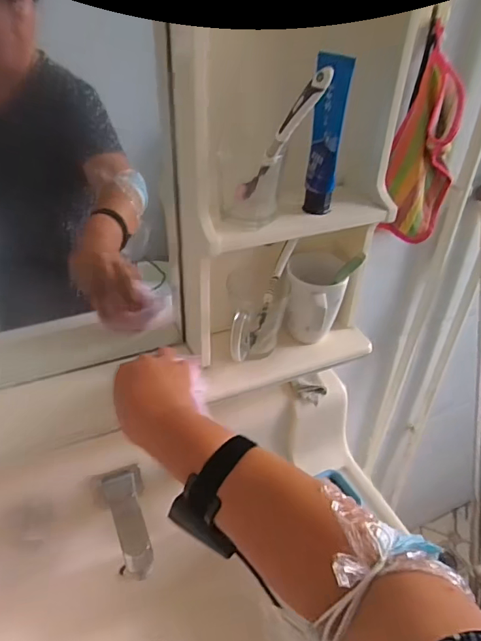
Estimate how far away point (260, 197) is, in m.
0.481
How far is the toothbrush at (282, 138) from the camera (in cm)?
44.9
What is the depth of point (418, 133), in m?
0.572
